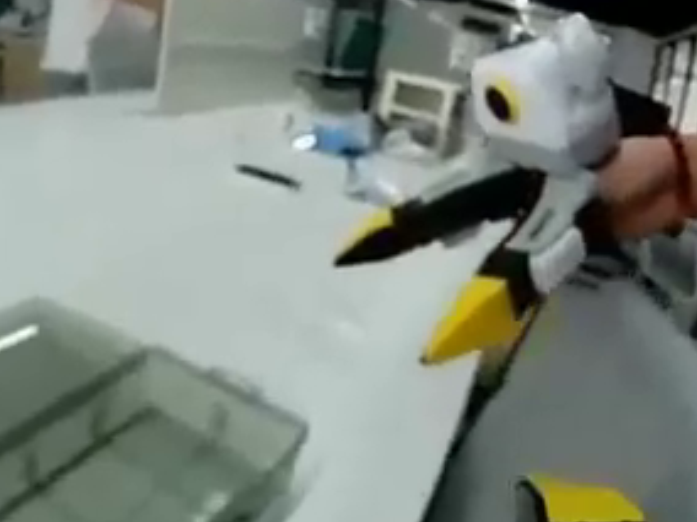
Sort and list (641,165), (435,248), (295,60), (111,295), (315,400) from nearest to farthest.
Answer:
(641,165)
(315,400)
(111,295)
(435,248)
(295,60)

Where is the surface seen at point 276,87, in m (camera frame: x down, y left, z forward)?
(-0.559, 0.215, 1.606)

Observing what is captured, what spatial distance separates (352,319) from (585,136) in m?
0.29

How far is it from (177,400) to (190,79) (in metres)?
1.08

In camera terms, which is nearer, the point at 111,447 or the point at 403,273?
the point at 111,447

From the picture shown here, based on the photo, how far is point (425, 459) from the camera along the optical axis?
344mm

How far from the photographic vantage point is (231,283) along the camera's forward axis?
502 millimetres

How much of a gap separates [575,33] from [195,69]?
3.777ft

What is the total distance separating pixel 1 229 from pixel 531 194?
1.720ft

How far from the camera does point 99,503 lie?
239 millimetres

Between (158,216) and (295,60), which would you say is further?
(295,60)

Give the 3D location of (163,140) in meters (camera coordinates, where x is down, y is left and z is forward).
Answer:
(-0.238, 0.353, 0.953)

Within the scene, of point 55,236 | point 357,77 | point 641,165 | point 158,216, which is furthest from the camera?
point 357,77

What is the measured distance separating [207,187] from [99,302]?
0.36m

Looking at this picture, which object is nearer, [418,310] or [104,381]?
[104,381]

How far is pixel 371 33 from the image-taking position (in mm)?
2025

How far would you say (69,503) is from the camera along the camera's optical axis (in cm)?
23.1

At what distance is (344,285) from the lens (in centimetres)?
55.1

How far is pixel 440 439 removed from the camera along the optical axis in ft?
1.20

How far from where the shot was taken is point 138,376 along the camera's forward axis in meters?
0.30

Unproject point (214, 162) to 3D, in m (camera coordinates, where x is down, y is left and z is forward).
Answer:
(-0.171, 0.227, 0.869)

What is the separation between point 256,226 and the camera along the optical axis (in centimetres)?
64.5

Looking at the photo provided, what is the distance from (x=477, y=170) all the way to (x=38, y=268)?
1.302 feet
